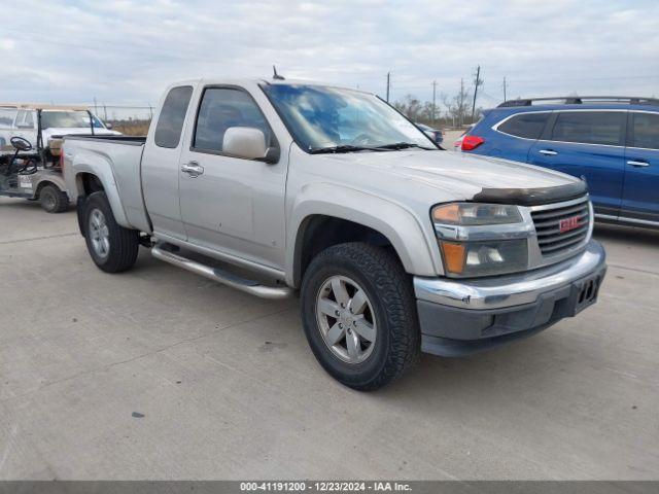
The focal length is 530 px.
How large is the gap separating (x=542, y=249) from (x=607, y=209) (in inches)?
175

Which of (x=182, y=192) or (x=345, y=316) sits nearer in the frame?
(x=345, y=316)

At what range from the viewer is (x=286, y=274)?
3.53 metres

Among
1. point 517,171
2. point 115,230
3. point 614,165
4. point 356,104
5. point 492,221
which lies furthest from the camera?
point 614,165

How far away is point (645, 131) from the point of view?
6422 mm

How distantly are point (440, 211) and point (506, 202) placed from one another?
0.35 meters

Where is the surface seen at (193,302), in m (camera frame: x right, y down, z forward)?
(-1.19, 0.48, 4.67)

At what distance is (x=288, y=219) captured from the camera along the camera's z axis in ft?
11.1

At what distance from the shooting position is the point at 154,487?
7.76 ft

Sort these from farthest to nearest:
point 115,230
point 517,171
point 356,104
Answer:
1. point 115,230
2. point 356,104
3. point 517,171

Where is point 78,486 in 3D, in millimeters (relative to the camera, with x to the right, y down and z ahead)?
(-1108, 1058, 2355)

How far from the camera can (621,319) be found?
13.9ft

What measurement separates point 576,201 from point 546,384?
3.68 feet

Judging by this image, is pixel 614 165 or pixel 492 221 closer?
pixel 492 221

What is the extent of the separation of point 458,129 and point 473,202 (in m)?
47.9

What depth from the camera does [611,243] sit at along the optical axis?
268 inches

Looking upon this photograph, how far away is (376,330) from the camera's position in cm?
293

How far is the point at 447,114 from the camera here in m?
53.9

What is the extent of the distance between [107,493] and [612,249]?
6130 mm

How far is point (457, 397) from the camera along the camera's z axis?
312 cm

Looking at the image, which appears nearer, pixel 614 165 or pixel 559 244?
pixel 559 244

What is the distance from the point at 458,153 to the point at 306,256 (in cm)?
139

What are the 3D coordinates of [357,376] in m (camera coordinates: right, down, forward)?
(0.16, 0.74, 3.05)
